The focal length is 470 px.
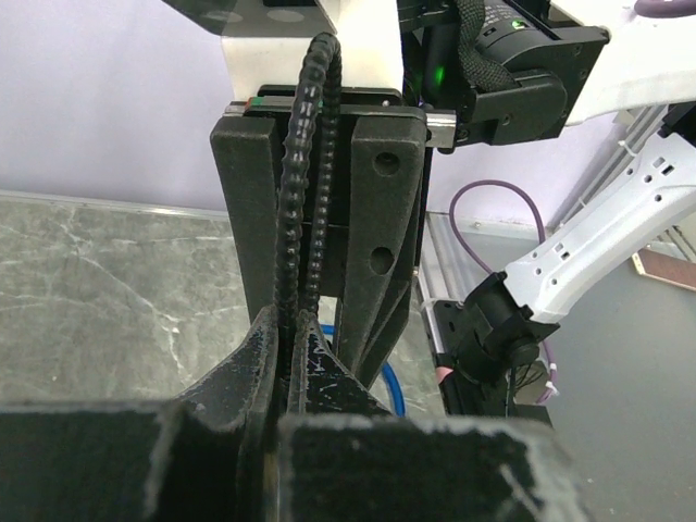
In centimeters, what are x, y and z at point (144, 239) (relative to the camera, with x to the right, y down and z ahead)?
(-28.0, -2.9, 62.4)

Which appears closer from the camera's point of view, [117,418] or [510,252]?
[117,418]

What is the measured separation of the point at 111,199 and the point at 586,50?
0.662 metres

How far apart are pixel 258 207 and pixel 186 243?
0.517 metres

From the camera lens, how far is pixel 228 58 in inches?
6.14

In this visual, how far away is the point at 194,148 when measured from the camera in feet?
2.135

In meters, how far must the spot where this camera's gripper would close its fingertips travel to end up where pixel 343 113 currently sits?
0.067

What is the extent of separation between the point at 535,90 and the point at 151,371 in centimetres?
45.6

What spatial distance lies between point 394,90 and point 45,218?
2.040ft

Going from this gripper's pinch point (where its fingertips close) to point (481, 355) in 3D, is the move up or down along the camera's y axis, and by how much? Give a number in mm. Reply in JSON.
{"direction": "down", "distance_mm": 90}

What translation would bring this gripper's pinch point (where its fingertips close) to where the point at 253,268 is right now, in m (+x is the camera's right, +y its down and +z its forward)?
(-0.017, -0.016, 0.019)

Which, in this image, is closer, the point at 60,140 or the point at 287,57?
the point at 287,57

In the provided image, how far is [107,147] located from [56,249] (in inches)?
6.28

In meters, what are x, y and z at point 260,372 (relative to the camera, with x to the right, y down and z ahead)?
(-0.017, 0.022, 0.092)

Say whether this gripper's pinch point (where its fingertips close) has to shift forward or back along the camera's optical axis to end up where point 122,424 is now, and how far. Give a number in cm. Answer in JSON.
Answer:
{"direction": "back", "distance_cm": 11.6}

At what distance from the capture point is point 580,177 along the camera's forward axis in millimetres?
784

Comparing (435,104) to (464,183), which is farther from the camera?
(464,183)

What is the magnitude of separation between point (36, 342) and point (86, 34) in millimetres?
359

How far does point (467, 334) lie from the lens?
0.578 meters

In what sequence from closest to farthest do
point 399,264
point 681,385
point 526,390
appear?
point 399,264, point 526,390, point 681,385

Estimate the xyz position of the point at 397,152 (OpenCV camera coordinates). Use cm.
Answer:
(1.4, -3.2, 14.1)

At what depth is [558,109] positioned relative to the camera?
0.802 ft

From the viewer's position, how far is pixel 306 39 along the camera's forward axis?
149 millimetres

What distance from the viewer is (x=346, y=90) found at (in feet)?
0.512

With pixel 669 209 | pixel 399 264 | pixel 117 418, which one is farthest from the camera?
pixel 669 209

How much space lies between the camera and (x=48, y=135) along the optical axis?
609mm

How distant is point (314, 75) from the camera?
11.2 centimetres
